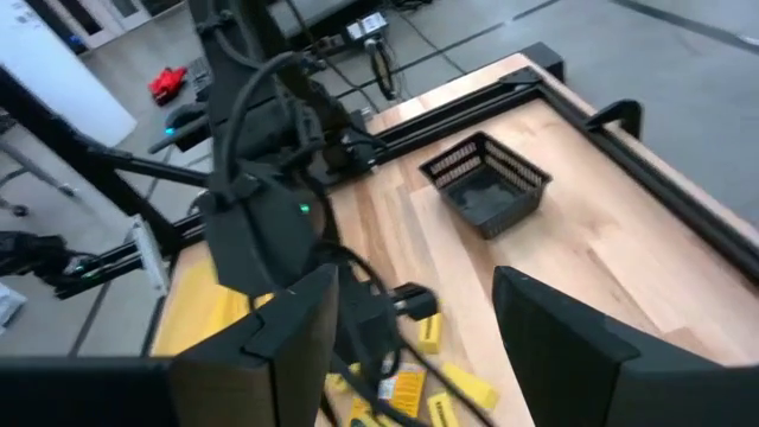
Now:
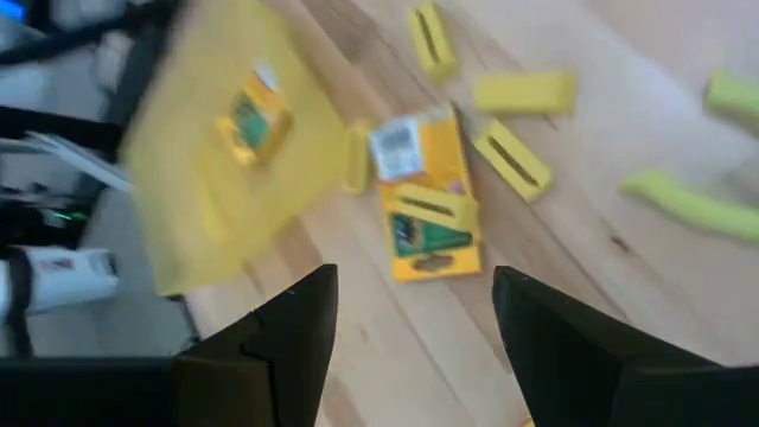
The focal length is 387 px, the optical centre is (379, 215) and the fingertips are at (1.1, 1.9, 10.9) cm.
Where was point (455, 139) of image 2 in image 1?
[417, 390]
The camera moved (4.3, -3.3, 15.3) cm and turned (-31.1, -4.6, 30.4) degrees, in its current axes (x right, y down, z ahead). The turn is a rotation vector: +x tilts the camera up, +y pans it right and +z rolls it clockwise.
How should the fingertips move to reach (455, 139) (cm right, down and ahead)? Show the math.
In image 1: (417, 390)
Lens distortion: small, but the shift is too small to rely on once the turn is undone
Estimated depth ≈ 25.8 cm
Right of the camera = (x − centre x) × depth ÷ focal length = (455 − 379) × 25.8 ÷ 387 = 5.1 cm
Down from the camera = (y − centre y) × depth ÷ focal length = (139 − 215) × 25.8 ÷ 387 = -5.1 cm
Offset = (right, down, depth) − fingertips = (5.1, -5.1, 25.8) − (1.1, 1.9, 10.9) = (4.0, -7.0, 14.9) cm
Would closing now pinch that exact spot? no
